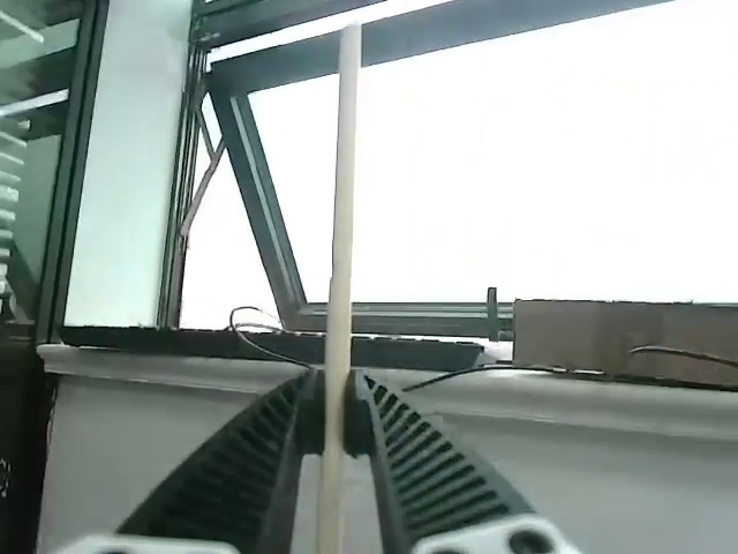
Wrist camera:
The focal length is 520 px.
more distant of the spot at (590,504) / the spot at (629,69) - The spot at (629,69).
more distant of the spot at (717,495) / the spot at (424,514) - The spot at (717,495).
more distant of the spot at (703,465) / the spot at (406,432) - The spot at (703,465).
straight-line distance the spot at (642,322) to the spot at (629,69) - 324 mm.
